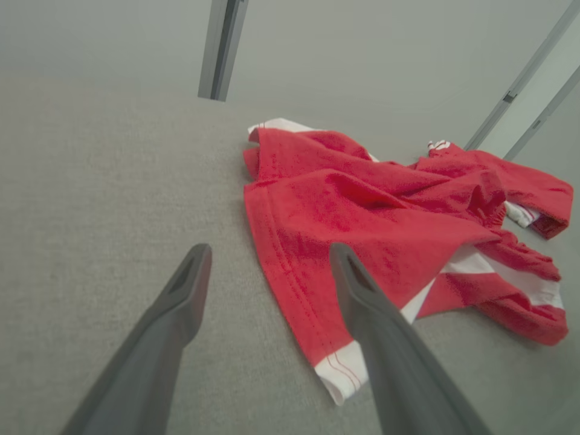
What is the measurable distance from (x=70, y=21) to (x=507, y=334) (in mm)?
766

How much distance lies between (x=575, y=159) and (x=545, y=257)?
95.3cm

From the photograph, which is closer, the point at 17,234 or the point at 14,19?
the point at 17,234

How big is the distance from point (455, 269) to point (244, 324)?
0.164 meters

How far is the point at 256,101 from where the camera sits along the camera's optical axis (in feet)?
2.428

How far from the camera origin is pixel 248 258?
0.193 meters

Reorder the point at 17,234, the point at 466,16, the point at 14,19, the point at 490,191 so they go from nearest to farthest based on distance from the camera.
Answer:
the point at 17,234
the point at 490,191
the point at 14,19
the point at 466,16

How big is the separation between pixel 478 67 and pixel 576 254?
726 mm

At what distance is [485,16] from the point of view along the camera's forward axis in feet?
2.597

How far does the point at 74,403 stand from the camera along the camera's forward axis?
0.114 metres

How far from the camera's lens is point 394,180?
261 mm

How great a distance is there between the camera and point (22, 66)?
0.504 metres

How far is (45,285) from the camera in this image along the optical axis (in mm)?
136

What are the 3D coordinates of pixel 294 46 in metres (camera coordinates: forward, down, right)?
(0.682, -0.401, 0.011)

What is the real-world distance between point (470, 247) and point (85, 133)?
321 mm

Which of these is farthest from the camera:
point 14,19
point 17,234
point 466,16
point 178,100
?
point 466,16

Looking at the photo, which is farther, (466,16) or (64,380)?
(466,16)

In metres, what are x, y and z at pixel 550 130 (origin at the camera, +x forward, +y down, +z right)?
(0.970, -0.285, 0.851)

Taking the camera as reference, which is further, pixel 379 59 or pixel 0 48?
pixel 379 59

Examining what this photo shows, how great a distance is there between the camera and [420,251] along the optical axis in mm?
189

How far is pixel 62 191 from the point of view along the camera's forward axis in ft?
0.582

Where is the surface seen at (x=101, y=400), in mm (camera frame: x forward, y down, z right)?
(53, 34, -35)

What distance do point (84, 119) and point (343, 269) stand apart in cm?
27.0
